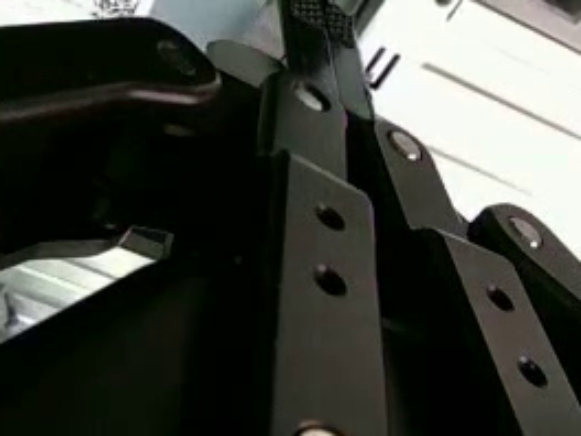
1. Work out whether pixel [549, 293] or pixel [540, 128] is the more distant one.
pixel [540, 128]
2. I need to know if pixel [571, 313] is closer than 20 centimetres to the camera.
yes
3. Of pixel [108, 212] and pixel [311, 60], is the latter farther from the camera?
yes
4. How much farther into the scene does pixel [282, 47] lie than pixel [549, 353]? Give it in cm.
approximately 4.7 centimetres
